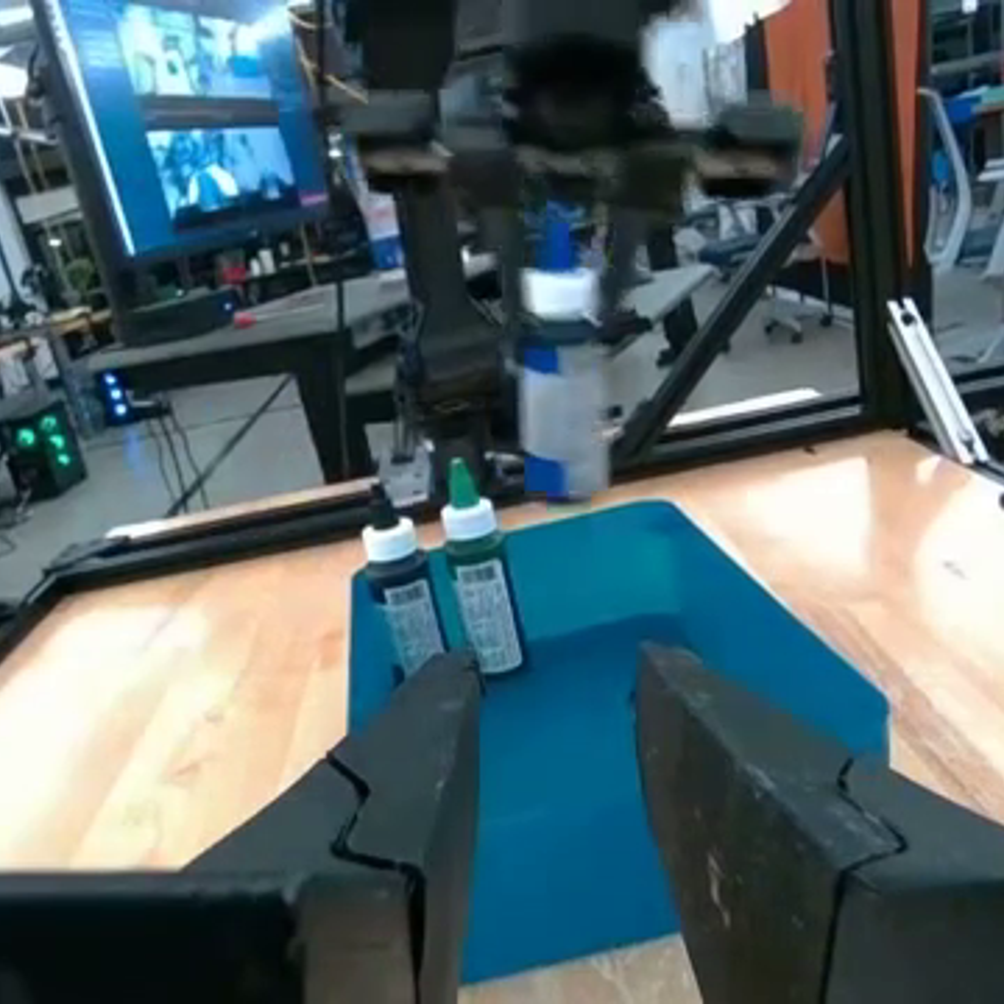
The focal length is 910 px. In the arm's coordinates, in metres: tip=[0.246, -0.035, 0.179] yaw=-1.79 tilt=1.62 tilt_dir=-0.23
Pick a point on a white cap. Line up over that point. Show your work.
White cap: at (559, 291)
Where the gripper would land: below the image
Offset right in the image ≈ 0.033 m
Offset up in the image ≈ 0.273 m
Image right, in the arm's axes = (cos(yaw), sin(yaw)) = (cos(-1.79), sin(-1.79)) = (-0.217, -0.976)
Image up, in the arm's axes = (-sin(yaw), cos(yaw)) = (0.976, -0.217)
Move = offset right × image right + offset up × image up = 0.033 × (-0.217, -0.976) + 0.273 × (0.976, -0.217) = (0.259, -0.091) m
New position = tip + move = (0.246, -0.035) + (0.259, -0.091) = (0.505, -0.126) m
Distance to move = √(0.259² + (-0.091)²) = 0.275 m
Lined up before the move (within 0.02 m)? 0.275 ≥ 0.02, so no
